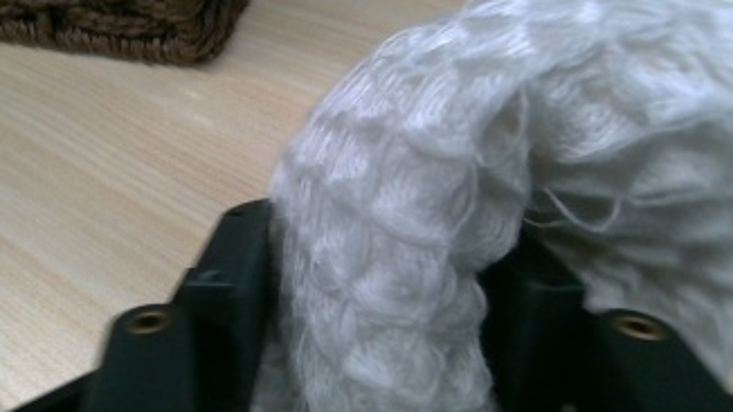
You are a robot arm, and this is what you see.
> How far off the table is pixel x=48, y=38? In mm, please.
0 mm.
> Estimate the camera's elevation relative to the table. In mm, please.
112 mm.
